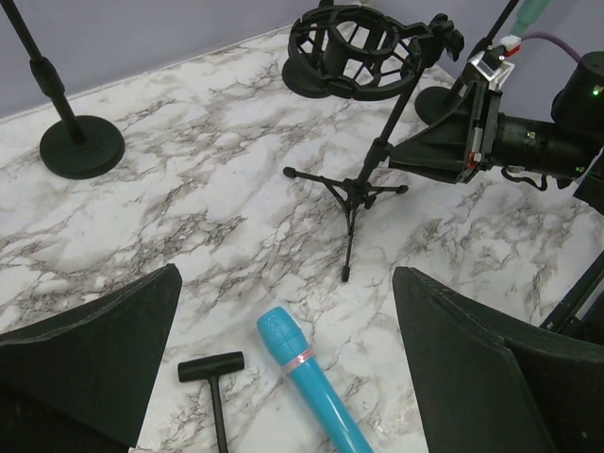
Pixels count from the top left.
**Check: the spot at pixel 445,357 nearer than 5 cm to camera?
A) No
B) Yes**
A)

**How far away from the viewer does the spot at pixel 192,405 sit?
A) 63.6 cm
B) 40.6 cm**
B)

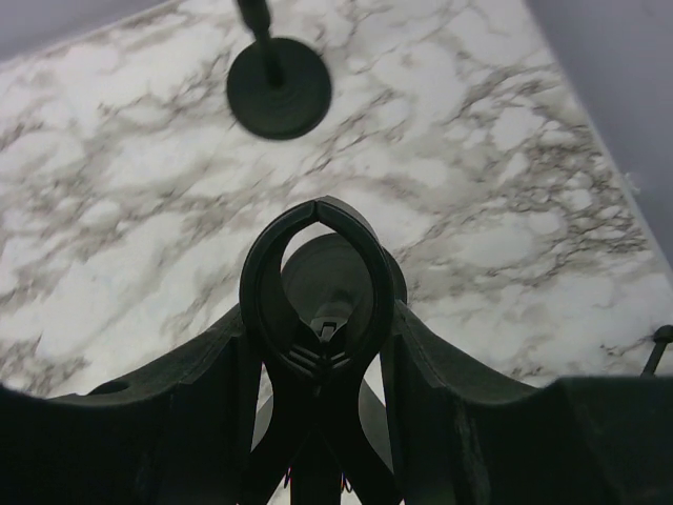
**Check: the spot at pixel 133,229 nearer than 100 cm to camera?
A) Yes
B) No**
A)

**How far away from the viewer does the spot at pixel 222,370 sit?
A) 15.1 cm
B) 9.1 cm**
B)

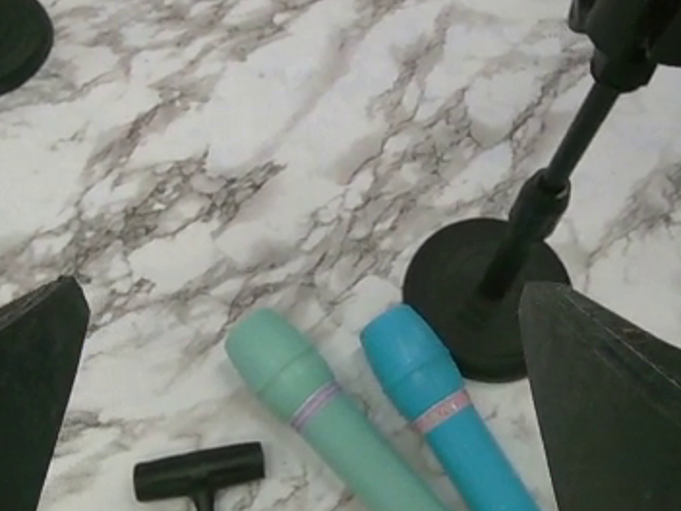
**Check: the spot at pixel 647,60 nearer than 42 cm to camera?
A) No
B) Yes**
B)

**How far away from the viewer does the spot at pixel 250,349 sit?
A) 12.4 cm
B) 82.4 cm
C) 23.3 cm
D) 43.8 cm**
D)

